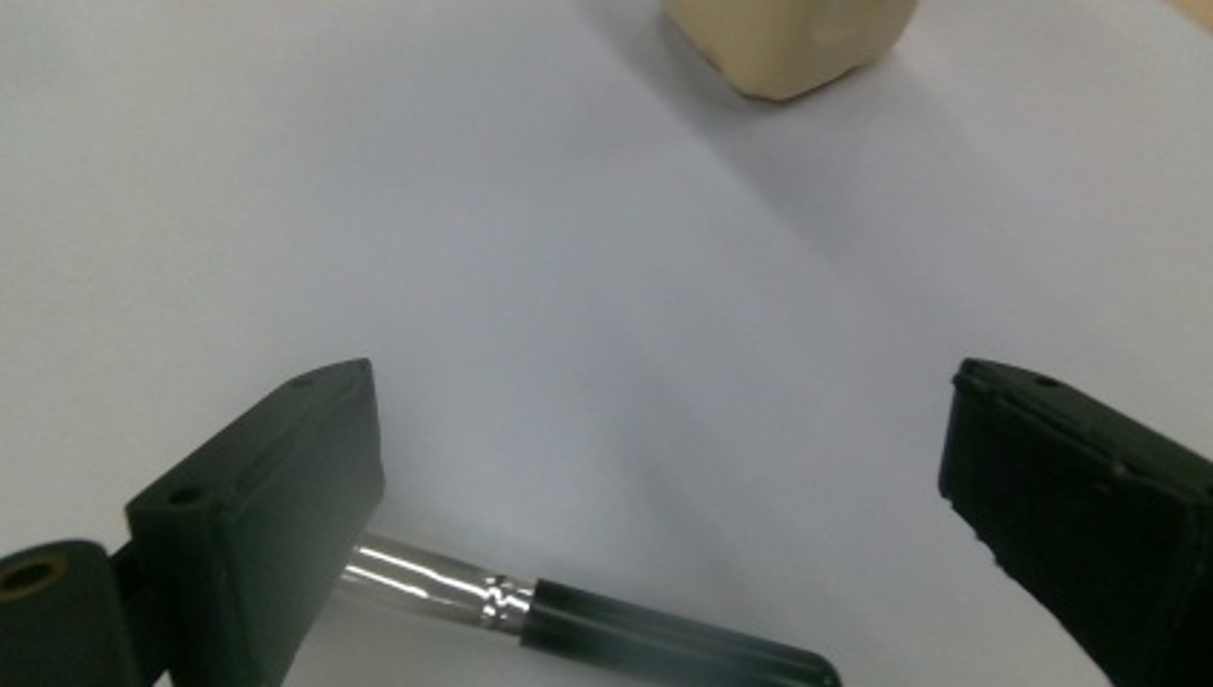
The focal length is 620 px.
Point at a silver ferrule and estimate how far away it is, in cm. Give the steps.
Location: (401, 576)
Endpoints: (429, 613), (445, 556)
Apparent size = √((445 - 429)² + (613 - 556)²) = 59 px
Physical size ≈ 1.5 cm
Distance = focal length · physical size / apparent size = 620 · 1.5 / 59 = 15.8 cm
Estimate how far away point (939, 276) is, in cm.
21.3
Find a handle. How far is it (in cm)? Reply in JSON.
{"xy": [587, 628], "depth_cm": 15.2}
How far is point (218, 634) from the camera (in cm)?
6.1
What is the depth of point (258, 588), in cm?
6.5
